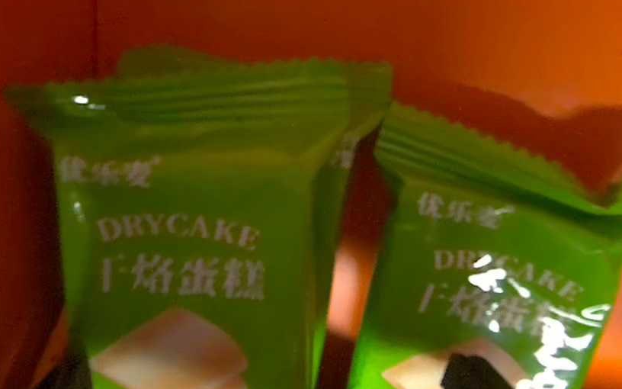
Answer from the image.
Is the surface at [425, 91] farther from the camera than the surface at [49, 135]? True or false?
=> True
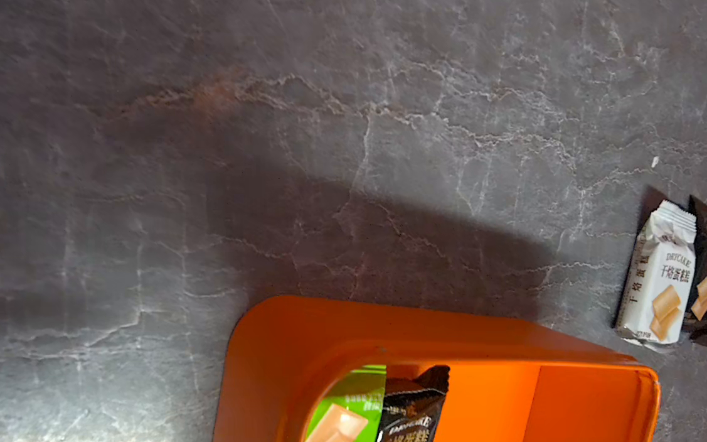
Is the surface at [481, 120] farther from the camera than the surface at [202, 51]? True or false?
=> True
